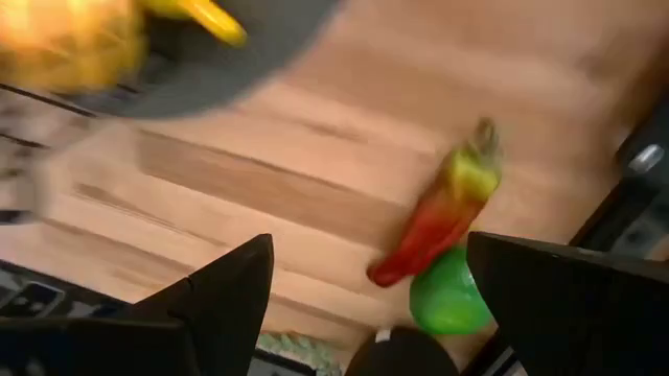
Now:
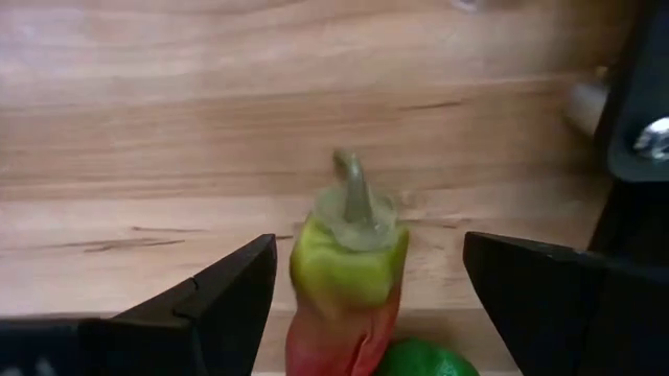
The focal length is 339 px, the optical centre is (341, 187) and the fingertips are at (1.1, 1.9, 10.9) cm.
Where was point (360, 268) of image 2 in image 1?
[482, 177]
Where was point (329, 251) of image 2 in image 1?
[470, 164]
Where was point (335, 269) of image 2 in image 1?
[471, 173]
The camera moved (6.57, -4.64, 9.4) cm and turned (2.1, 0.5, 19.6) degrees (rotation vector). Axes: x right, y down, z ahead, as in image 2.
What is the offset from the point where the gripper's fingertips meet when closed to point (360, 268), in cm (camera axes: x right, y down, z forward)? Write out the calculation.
In image 1: (482, 177)
Lens distortion: small
Corrected for the turn = (482, 177) rotated by (-2.1, -0.5, -19.6) degrees = (469, 143)
Disparity in y = 143 - 268 = -125 px
Pixels from centre = 143 - 187 = -44 px
Depth = (focal length * move down - pixels from centre * move ahead) / disparity = (339 * (-4.64) - (-44) * 9.4) / (-125) = (-1572.96 - (-413.6)) / (-125) = -1159.36 / (-125) = 9.3 cm
Right of the camera = (x - centre x) * depth / focal length = (360 - 341) * 9.3 / 339 = 0.5 cm
Down from the camera = (y - centre y) * depth / focal length = (268 - 187) * 9.3 / 339 = 2.2 cm
Offset = (right, down, depth) - fingertips = (0.5, 2.2, 9.3) - (1.1, 1.9, 10.9) = (-0.6, 0.3, -1.6) cm
Between the fingers? yes
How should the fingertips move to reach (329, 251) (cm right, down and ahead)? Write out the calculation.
In image 1: (470, 164)
Lens distortion: small
Corrected for the turn = (470, 164) rotated by (-2.1, -0.5, -19.6) degrees = (453, 135)
Disparity in x = 453 - 329 = 124 px
Pixels from centre = 453 - 341 = 112 px
Depth = (focal length * move right - pixels from centre * move ahead) / disparity = (339 * 6.57 - 112 * 9.4) / 124 = (2227.23 - 1052.8) / 124 = 1174.43 / 124 = 9.5 cm
Right of the camera = (x - centre x) * depth / focal length = (329 - 341) * 9.5 / 339 = -0.3 cm
Down from the camera = (y - centre y) * depth / focal length = (251 - 187) * 9.5 / 339 = 1.8 cm
Offset = (right, down, depth) - fingertips = (-0.3, 1.8, 9.5) - (1.1, 1.9, 10.9) = (-1.4, -0.1, -1.4) cm
Between the fingers? yes
